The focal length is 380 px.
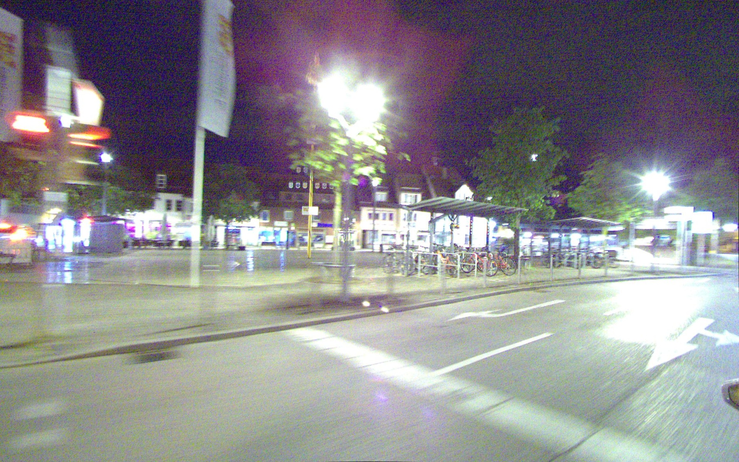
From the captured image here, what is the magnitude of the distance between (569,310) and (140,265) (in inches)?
632

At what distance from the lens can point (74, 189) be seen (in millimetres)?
20603

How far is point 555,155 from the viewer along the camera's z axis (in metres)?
16.9

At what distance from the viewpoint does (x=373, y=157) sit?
1165cm

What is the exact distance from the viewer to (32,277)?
11175 millimetres

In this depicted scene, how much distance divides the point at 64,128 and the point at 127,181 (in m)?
43.2

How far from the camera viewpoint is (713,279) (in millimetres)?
15734

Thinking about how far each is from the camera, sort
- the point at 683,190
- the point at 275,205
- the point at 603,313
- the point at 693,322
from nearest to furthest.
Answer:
the point at 693,322, the point at 603,313, the point at 683,190, the point at 275,205

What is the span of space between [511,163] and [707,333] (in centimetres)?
1222

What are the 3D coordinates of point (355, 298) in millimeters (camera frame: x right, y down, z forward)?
(-380, 1399, 8551)

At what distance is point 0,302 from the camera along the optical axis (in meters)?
7.56

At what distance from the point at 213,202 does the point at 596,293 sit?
41.4 metres

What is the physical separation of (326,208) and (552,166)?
4230 cm

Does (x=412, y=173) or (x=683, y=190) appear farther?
(x=412, y=173)

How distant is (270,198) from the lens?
181ft

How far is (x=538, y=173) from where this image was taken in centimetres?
1694

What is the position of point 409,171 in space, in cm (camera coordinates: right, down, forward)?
(641, -1031, 6547)

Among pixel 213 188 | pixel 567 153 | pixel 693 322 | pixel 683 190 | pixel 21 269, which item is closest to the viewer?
pixel 693 322

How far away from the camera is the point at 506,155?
17.2 meters

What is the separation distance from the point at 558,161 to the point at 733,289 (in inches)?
340

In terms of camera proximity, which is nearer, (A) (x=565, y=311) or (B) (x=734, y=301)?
(A) (x=565, y=311)

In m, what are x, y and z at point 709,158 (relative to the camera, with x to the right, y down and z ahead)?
(33.27, -7.10, 37.34)

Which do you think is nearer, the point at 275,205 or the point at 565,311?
the point at 565,311
